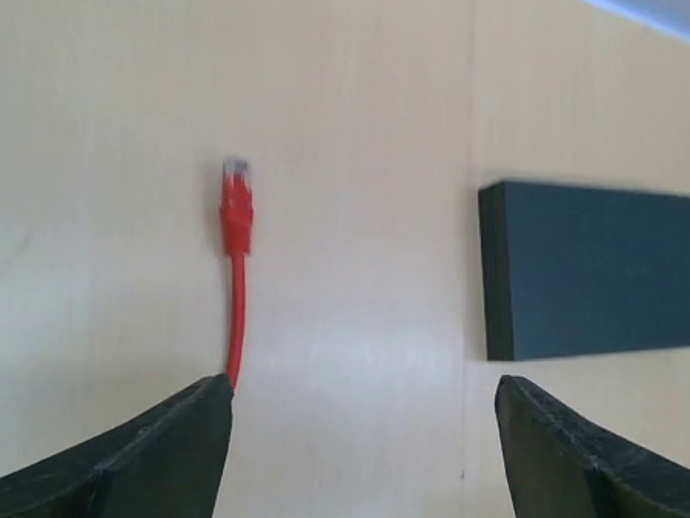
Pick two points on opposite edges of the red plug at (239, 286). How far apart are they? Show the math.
Actual size ≈ 9.2 cm
Endpoints: (234, 159), (242, 355)
Size in pixels = sqrt((242 - 234)^2 + (355 - 159)^2) = 196 px
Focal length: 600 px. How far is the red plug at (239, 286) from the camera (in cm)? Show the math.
Distance = focal length * actual size / size in pixels = 600 * 9.2 / 196 = 28.2 cm
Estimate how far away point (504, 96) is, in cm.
35.5
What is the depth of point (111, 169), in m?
0.260
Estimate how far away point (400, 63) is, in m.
0.325
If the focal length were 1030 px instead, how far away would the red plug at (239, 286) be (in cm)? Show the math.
Distance = focal length * actual size / size in pixels = 1030 * 9.2 / 196 = 48.3 cm
